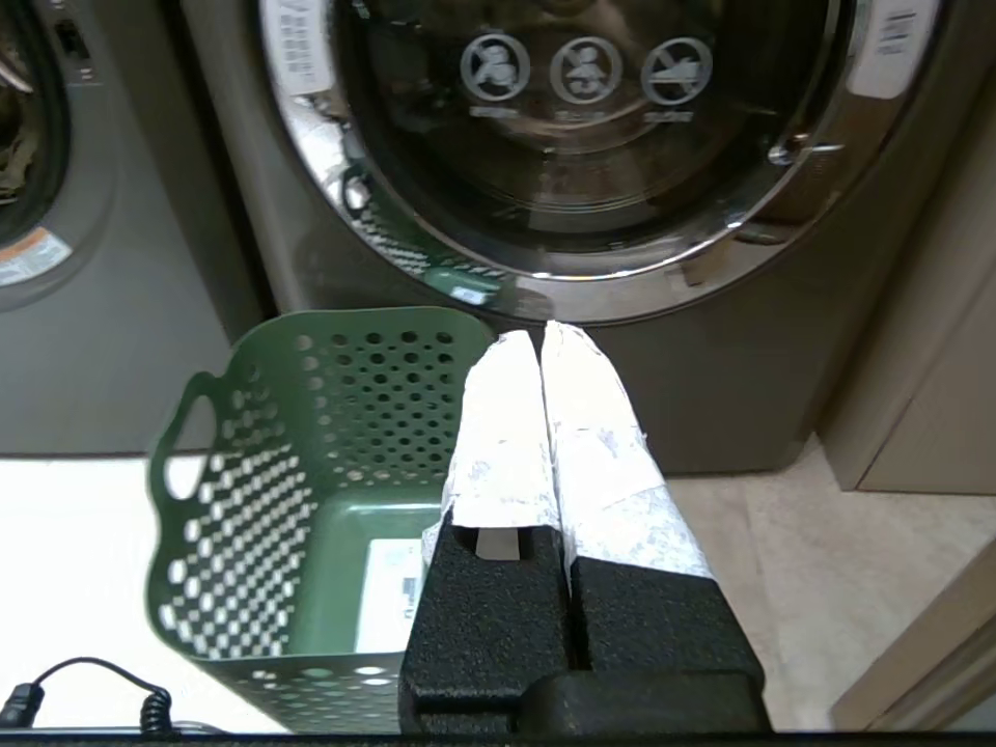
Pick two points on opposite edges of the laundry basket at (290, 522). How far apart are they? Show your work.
Real size ≈ 38.7 cm
Opposite edges: (248, 700), (342, 311)
Apparent size = √((342 − 248)² + (700 − 311)²) = 400 px
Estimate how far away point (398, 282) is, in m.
0.710
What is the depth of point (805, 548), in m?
0.846
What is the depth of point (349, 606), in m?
0.811
